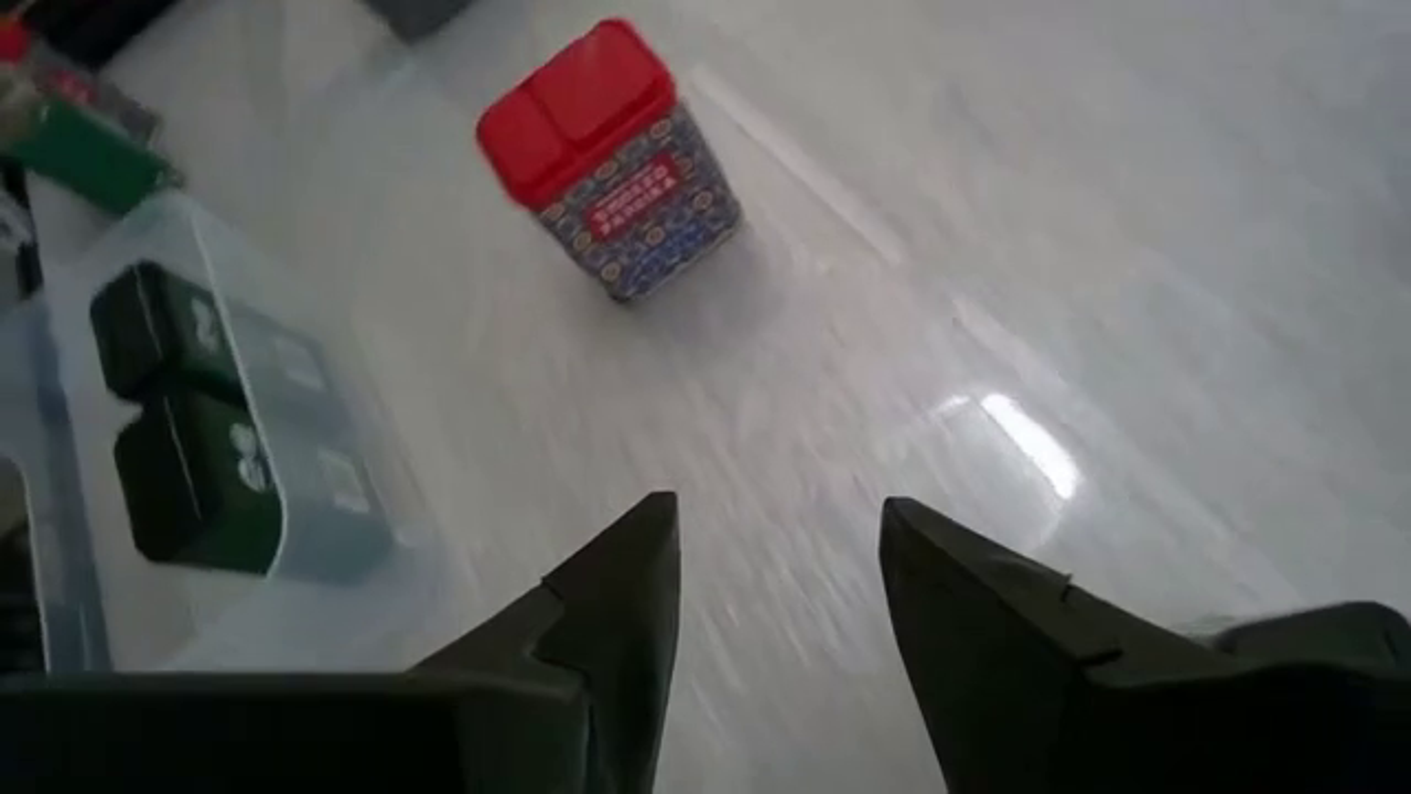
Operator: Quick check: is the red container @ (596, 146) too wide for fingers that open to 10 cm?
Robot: No.
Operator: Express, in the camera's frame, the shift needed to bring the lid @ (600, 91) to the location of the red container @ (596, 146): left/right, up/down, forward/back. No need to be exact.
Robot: Left: 0 cm, down: 2 cm, forward: 0 cm.
